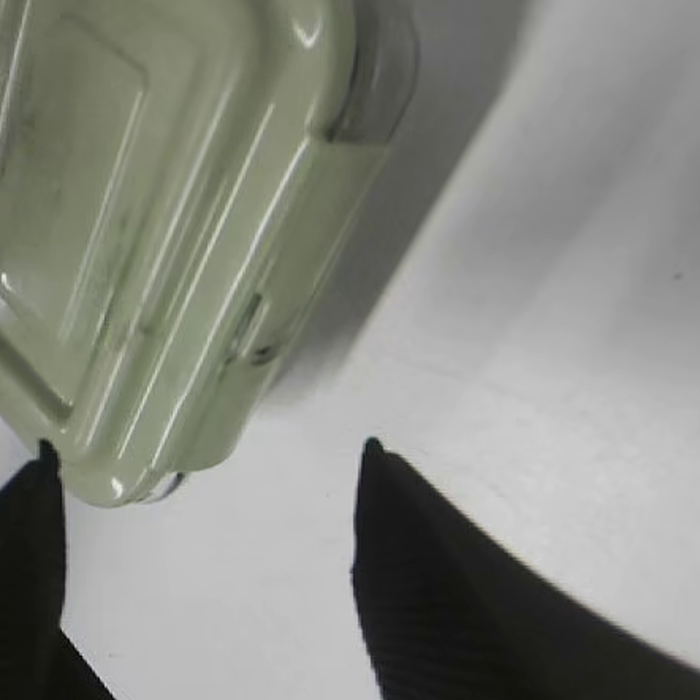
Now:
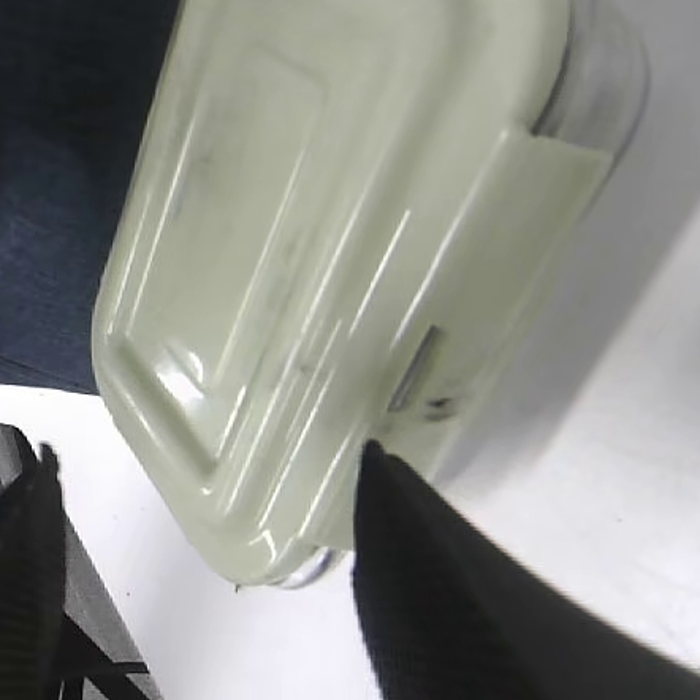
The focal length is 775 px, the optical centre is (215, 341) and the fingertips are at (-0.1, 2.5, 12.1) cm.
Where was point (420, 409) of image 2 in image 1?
[248, 358]
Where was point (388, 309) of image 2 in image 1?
[217, 284]
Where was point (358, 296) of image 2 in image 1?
[190, 272]
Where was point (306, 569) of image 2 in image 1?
[161, 487]
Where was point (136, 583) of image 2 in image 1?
out of view
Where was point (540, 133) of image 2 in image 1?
[335, 139]
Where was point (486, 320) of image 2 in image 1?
[297, 282]
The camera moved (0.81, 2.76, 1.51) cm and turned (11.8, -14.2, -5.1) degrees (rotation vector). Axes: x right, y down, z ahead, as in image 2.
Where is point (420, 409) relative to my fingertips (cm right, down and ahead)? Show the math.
Match in image 1: (248, 358)
Lens distortion: small
Corrected for the turn = (248, 358) rotated by (-11.8, 14.2, 5.1) degrees = (441, 538)
Shift in y = 538 - 409 = 129 px
Pixels from centre = 538 - 341 = 197 px
Depth = (focal length * move down - pixels from centre * move ahead) / shift = (775 * 2.76 - 197 * 1.51) / 129 = (2139 - 297.47) / 129 = 1841.53 / 129 = 14.3 cm
Right of the camera = (x - centre x) * depth / focal length = (420 - 215) * 14.3 / 775 = 3.8 cm
Down from the camera = (y - centre y) * depth / focal length = (409 - 341) * 14.3 / 775 = 1.3 cm
Offset = (right, down, depth) - fingertips = (3.8, 1.3, 14.3) - (-0.1, 2.5, 12.1) = (3.9, -1.2, 2.2) cm
If I closed now, would that point be between the fingertips? no
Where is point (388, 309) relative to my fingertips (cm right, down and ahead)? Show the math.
Match in image 1: (217, 284)
Lens distortion: small
Corrected for the turn = (217, 284) rotated by (-11.8, 14.2, 5.1) degrees = (412, 455)
Shift in y = 455 - 309 = 146 px
Pixels from centre = 455 - 341 = 114 px
Depth = (focal length * move down - pixels from centre * move ahead) / shift = (775 * 2.76 - 114 * 1.51) / 146 = (2139 - 172.14) / 146 = 1966.86 / 146 = 13.5 cm
Right of the camera = (x - centre x) * depth / focal length = (388 - 215) * 13.5 / 775 = 3.0 cm
Down from the camera = (y - centre y) * depth / focal length = (309 - 341) * 13.5 / 775 = -0.6 cm
Offset = (right, down, depth) - fingertips = (3.0, -0.6, 13.5) - (-0.1, 2.5, 12.1) = (3.1, -3.1, 1.4) cm
If I closed now, would that point be between the fingertips? no
